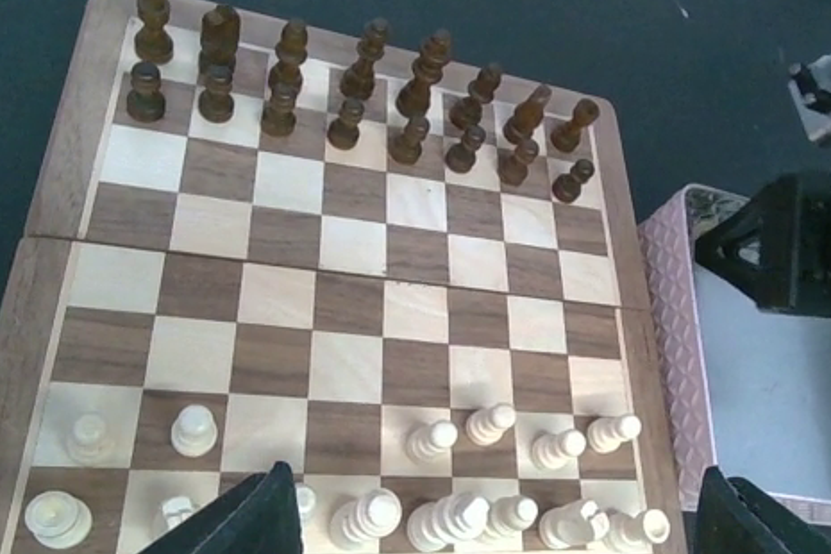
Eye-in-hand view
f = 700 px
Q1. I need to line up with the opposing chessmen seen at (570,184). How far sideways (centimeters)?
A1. 3.5cm to the right, roughly.

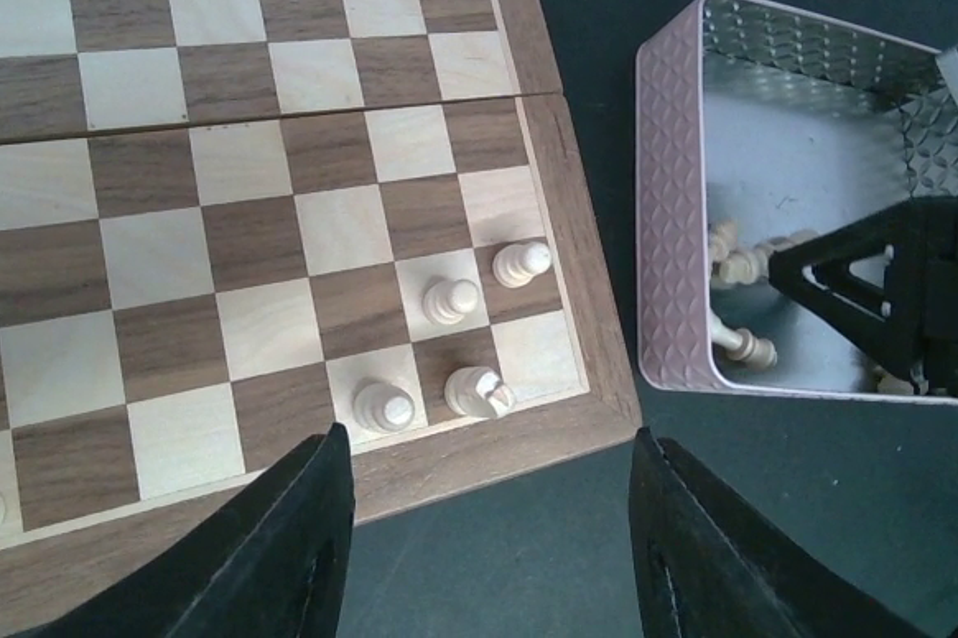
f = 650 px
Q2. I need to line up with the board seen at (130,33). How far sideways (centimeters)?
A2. 12.6cm to the left, roughly.

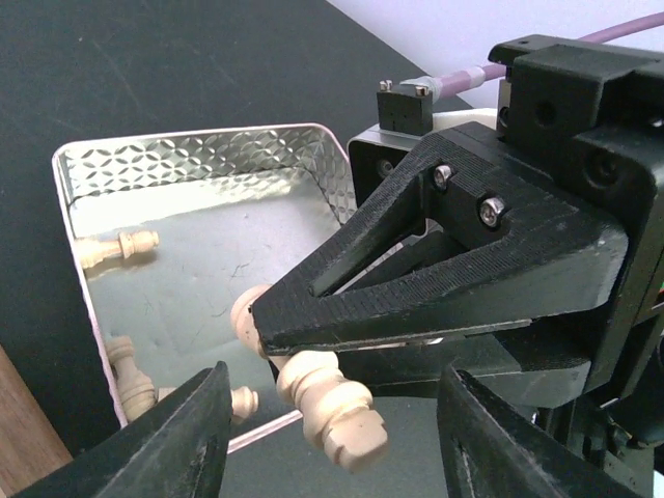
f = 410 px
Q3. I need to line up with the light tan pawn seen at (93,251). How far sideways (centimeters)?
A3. 13.1cm to the left, roughly.

